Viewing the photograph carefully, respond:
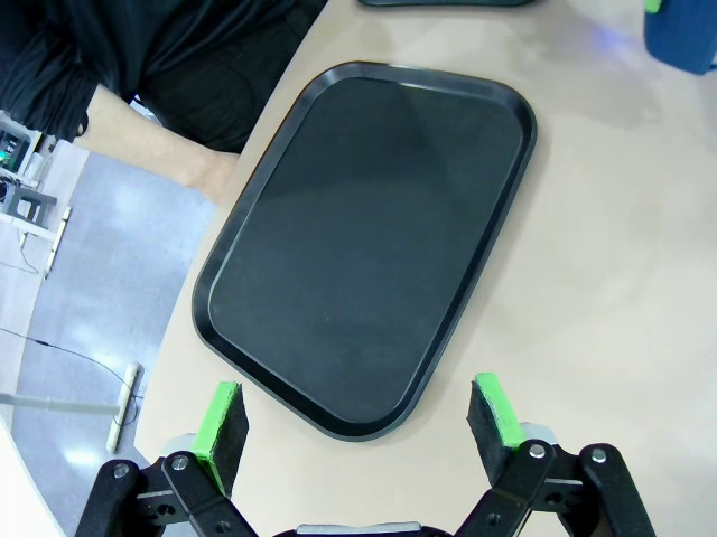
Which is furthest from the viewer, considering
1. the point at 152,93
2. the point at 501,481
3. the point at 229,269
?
the point at 152,93

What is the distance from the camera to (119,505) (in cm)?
7.3

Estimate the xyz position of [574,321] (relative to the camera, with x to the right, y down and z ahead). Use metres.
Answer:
(0.162, 0.033, 0.272)

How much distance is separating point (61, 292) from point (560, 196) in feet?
9.503

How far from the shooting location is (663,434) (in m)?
0.219

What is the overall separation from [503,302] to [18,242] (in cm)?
373.9

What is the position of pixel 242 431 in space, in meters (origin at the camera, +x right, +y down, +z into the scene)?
(-0.037, 0.050, 0.122)

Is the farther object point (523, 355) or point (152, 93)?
point (152, 93)

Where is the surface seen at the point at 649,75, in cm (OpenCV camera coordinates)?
(28.6, -19.7, 28.5)

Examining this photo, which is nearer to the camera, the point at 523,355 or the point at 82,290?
the point at 523,355

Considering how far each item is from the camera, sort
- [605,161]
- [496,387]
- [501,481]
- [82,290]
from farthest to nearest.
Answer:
[82,290], [605,161], [496,387], [501,481]

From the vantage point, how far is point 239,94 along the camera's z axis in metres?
0.524

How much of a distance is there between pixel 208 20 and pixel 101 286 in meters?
2.039

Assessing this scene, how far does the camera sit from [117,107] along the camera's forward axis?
42.9 centimetres

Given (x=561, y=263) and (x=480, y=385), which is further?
(x=561, y=263)

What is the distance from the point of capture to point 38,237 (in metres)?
2.495

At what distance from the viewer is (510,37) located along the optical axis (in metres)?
0.358

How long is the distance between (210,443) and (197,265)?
14.92 inches

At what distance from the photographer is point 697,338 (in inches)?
8.86

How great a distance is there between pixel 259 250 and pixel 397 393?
0.201m

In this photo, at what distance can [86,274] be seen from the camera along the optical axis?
2.101 metres

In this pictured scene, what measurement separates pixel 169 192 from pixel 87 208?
37.54 inches

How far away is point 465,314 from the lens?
1.009 feet
